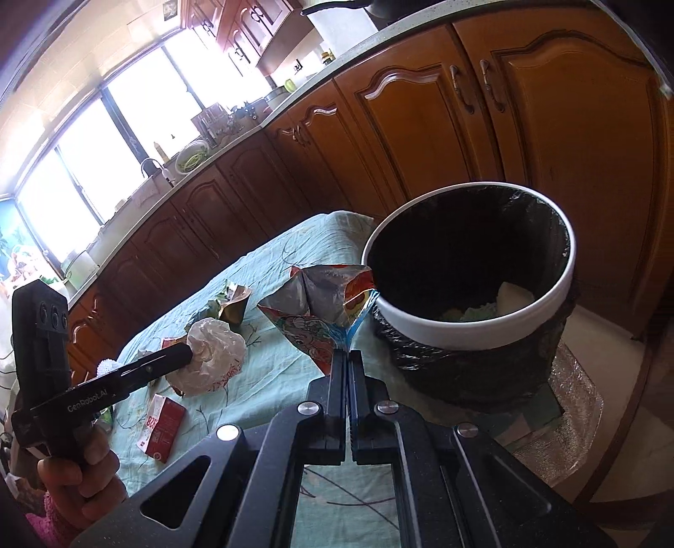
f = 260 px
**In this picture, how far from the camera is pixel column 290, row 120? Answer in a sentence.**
Its depth is about 103.3 centimetres.

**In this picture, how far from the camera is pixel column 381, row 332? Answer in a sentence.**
Its depth is about 22.5 centimetres.

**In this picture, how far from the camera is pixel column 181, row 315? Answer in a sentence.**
Its depth is about 48.9 centimetres.

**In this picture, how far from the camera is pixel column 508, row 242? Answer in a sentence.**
Its depth is about 26.2 centimetres.

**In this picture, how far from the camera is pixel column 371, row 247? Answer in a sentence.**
Its depth is about 25.8 centimetres.

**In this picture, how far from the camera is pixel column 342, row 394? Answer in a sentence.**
Its depth is about 9.1 centimetres.

